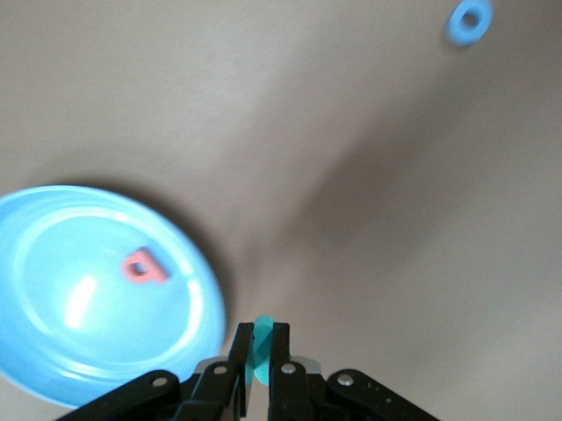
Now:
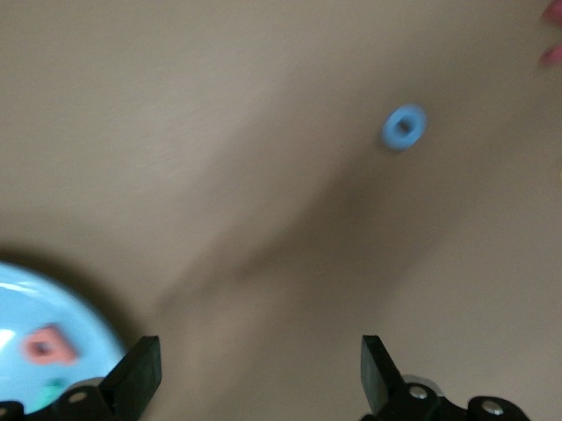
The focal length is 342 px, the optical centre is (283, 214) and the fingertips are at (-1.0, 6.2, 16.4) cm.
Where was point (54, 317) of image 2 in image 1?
[146, 242]
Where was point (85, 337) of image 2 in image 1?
[172, 259]
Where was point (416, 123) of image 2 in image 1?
[483, 14]
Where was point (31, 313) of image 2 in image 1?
[125, 239]
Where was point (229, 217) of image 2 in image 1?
[295, 133]
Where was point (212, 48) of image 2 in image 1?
out of view
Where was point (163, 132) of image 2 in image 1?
[227, 53]
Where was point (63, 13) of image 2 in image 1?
out of view
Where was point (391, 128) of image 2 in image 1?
[456, 22]
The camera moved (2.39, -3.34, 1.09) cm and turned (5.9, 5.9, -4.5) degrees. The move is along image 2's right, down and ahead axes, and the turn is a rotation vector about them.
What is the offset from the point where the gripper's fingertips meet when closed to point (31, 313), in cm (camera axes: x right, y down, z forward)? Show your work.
In image 1: (125, 239)
Lens distortion: small
Corrected for the turn = (125, 239) rotated by (-5.9, -5.9, 4.5) degrees = (75, 262)
Parallax in y = 262 - 313 = -51 px
Pixels from centre = 262 - 214 = 48 px
Depth = (focal length * move down - pixels from centre * move ahead) / parallax = (342 * (-3.34) - 48 * 1.09) / (-51) = (-1142.28 - 52.32) / (-51) = -1194.6 / (-51) = 23.4 cm
Right of the camera: about -17.6 cm
Down from the camera: about 6.9 cm
From the fingertips = (right, down, depth) - fingertips = (-17.6, 6.9, 23.4) - (-1.0, 6.2, 16.4) = (-16.6, 0.7, 7.0) cm
Is that point where the fingertips would close? no
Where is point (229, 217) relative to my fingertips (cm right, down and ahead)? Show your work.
In image 1: (295, 133)
Lens distortion: small
Corrected for the turn = (295, 133) rotated by (-5.9, -5.9, 4.5) degrees = (265, 169)
Parallax in y = 169 - 217 = -48 px
Pixels from centre = 169 - 214 = -45 px
Depth = (focal length * move down - pixels from centre * move ahead) / parallax = (342 * (-3.34) - (-45) * 1.09) / (-48) = (-1142.28 - (-49.05)) / (-48) = -1093.23 / (-48) = 22.8 cm
Right of the camera = (x - centre x) * depth / focal length = (229 - 283) * 22.8 / 342 = -3.6 cm
Down from the camera = (y - centre y) * depth / focal length = (217 - 214) * 22.8 / 342 = 0.2 cm
From the fingertips = (right, down, depth) - fingertips = (-3.6, 0.2, 22.8) - (-1.0, 6.2, 16.4) = (-2.6, -6.0, 6.4) cm
Is that point where the fingertips would close? no
